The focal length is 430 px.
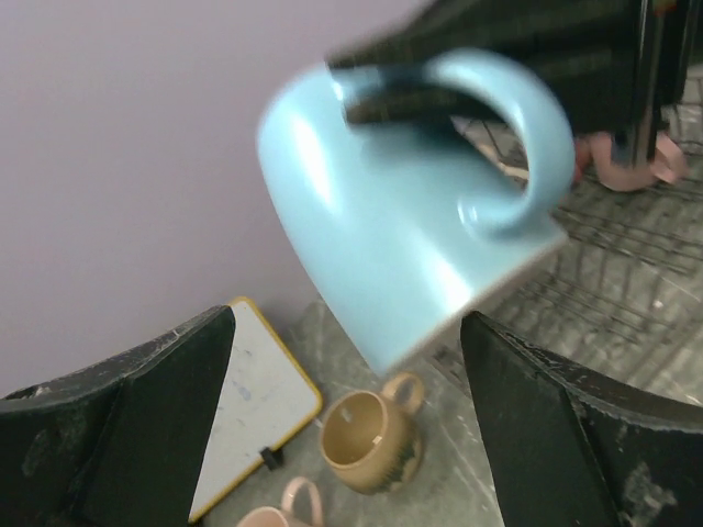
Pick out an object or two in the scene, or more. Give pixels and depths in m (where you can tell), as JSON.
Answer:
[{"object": "tan mug", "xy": [368, 438]}, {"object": "blue mug", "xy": [408, 208], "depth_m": 0.125}, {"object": "rack", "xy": [614, 273], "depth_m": 0.489}]

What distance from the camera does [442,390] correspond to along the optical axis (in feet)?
1.705

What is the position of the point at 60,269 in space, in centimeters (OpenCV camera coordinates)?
(-38.7, 0.4, 56.9)

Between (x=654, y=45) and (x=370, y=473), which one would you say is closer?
(x=654, y=45)

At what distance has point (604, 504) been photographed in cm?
7.5

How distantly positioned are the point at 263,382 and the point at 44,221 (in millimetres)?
354

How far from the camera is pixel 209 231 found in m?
0.660

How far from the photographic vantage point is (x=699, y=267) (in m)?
0.439

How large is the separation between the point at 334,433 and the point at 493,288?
407 mm

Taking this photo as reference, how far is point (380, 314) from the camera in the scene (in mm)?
130

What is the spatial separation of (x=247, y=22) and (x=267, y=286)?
40.2 cm

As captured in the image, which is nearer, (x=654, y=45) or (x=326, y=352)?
(x=654, y=45)

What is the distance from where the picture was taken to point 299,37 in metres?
0.643

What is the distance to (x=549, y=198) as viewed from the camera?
99mm

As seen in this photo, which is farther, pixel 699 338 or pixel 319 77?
pixel 699 338

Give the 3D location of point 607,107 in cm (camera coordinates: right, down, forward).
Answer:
(7.2, -4.5, 11.9)

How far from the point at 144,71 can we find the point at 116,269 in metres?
0.270

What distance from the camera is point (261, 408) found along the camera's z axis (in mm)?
599
